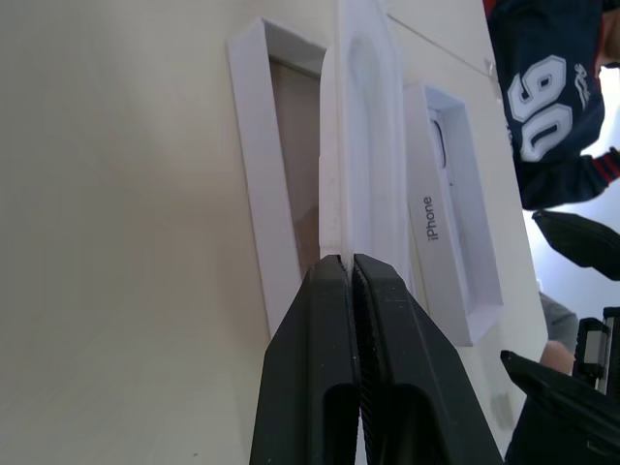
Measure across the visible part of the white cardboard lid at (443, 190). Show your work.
Physical size ≈ 19.3 cm
Edges: (426, 85), (469, 346)
Apparent size = sqrt((469 - 426)^2 + (346 - 85)^2) = 265 px
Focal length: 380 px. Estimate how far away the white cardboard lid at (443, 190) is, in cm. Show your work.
Distance = focal length * physical size / apparent size = 380 * 19.3 / 265 = 27.7 cm
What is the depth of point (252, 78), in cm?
16.0
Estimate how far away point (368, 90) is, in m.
0.146
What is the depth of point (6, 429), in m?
0.097
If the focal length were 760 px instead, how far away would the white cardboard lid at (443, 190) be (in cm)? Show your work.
Distance = focal length * physical size / apparent size = 760 * 19.3 / 265 = 55.4 cm
